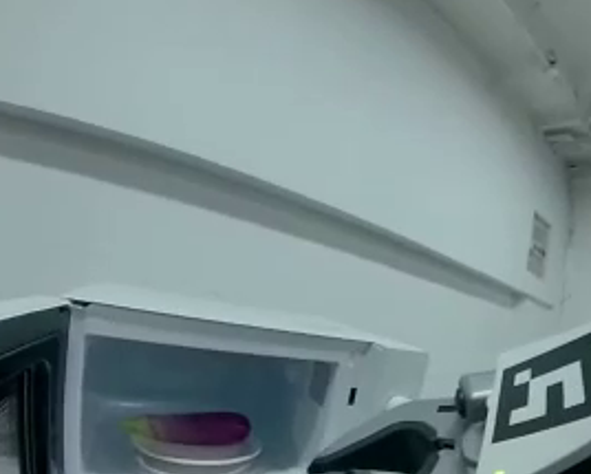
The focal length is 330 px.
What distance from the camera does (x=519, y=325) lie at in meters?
2.542

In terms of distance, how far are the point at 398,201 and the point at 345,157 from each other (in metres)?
0.386

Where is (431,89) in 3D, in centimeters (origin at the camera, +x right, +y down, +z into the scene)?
(79.4, -93.9, 192.6)

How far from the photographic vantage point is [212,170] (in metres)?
1.427

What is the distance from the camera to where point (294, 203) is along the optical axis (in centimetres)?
164.5

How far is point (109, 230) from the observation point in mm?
1280

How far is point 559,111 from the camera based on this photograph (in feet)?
7.918

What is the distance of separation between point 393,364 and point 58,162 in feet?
4.611

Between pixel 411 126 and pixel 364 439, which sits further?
pixel 411 126

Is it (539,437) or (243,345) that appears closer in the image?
(539,437)

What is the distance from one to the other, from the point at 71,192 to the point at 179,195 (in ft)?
1.388

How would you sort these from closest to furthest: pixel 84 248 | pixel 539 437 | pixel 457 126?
pixel 539 437 → pixel 84 248 → pixel 457 126

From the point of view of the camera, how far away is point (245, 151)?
4.575 ft

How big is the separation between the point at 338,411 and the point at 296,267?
1.251 meters

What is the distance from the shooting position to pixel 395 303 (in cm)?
191.2

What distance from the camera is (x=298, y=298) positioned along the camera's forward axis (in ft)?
5.329

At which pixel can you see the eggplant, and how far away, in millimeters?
(197, 428), 417 millimeters

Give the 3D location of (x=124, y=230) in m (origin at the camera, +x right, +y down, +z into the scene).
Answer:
(-0.677, -0.043, 1.306)
